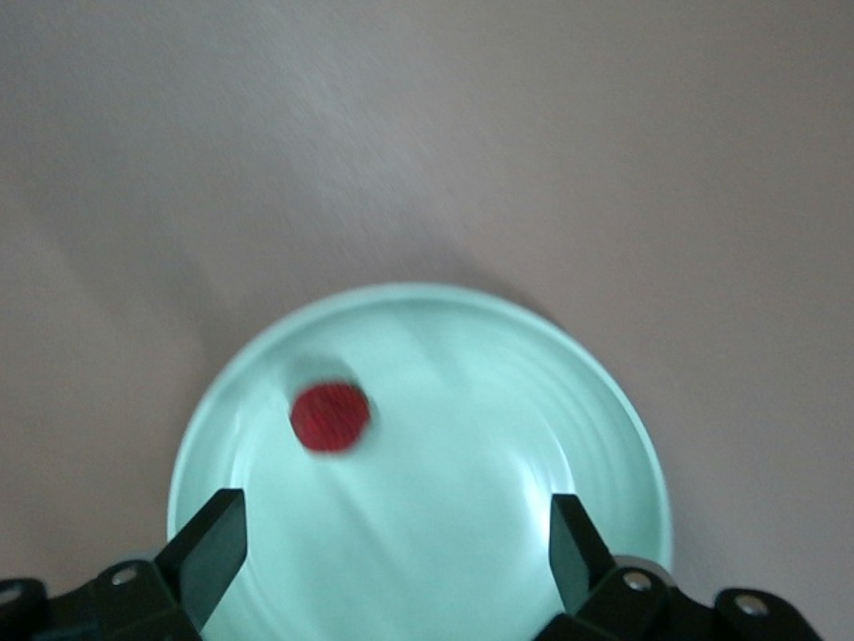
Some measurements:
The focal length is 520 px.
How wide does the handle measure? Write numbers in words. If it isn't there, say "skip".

skip

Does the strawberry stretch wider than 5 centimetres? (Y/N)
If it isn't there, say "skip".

N

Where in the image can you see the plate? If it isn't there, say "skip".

(x=587, y=401)

